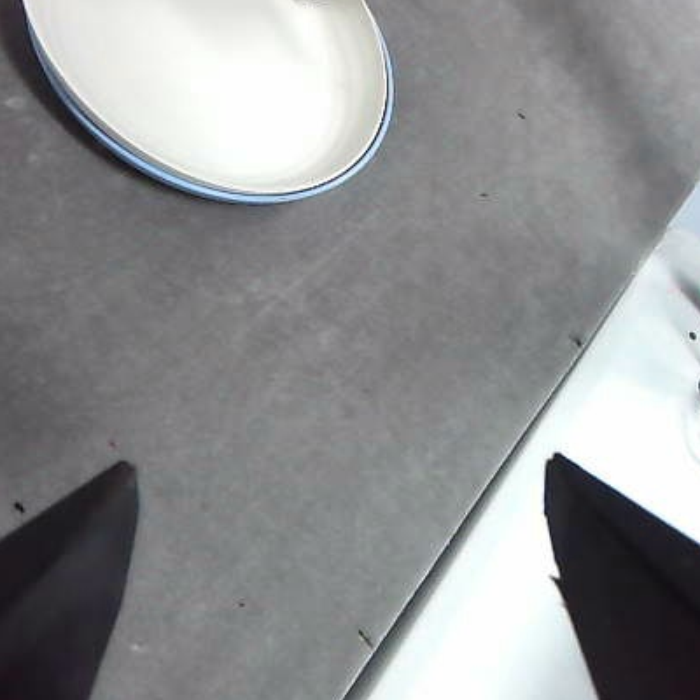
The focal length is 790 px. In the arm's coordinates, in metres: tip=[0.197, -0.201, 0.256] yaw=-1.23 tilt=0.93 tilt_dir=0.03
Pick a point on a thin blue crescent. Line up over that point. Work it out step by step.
Thin blue crescent: at (203, 189)
Going straight down, the gripper lands at: (126, 639)
Gap right in the image ≈ 0.008 m
Gap up in the image ≈ 0.201 m
Image right, in the arm's axes = (cos(yaw), sin(yaw)) = (cos(-1.23), sin(-1.23)) = (0.334, -0.942)
Image up, in the arm's axes = (-sin(yaw), cos(yaw)) = (0.942, 0.334)
Move = gap right · image right + gap up · image up = 0.008 · (0.334, -0.942) + 0.201 · (0.942, 0.334) = (0.192, 0.060) m
New position = tip + move = (0.197, -0.201) + (0.192, 0.060) = (0.389, -0.141) m
Distance to move = √(0.192² + 0.060²) = 0.201 m
Lined up to begin with (within 0.02 m)? 0.201 ≥ 0.02, so no
